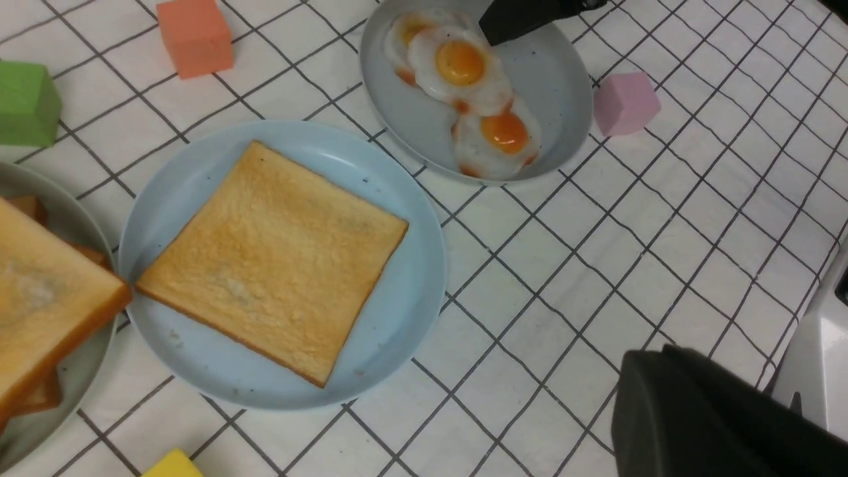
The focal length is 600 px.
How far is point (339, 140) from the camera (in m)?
0.405
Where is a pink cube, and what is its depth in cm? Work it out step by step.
Location: (628, 106)
Edge pixels: (611, 75), (637, 130)
Apparent span = √((637 - 611)² + (130 - 75)²) = 61 px
Physical span ≈ 5.1 cm
Depth = focal length · physical span / apparent span = 600 · 5.1 / 61 = 50.2 cm
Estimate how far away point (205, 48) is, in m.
0.396
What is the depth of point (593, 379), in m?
0.395
